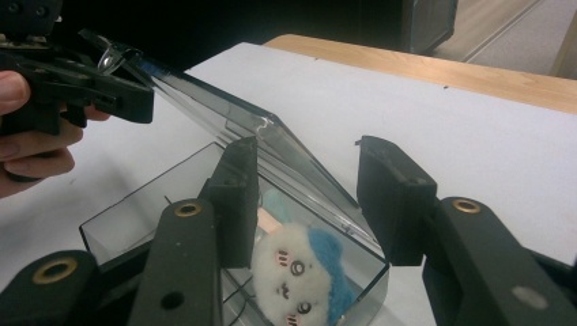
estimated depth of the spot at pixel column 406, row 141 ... 28.0 cm.
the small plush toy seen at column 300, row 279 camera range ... 15.6 cm.
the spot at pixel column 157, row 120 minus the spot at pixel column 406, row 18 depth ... -92.8 cm.
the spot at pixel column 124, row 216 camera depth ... 23.2 cm.
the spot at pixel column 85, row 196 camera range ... 31.5 cm.
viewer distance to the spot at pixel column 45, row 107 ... 19.9 cm.
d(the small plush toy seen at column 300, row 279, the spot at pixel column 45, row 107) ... 20.2 cm.
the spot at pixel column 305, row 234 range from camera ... 16.8 cm.
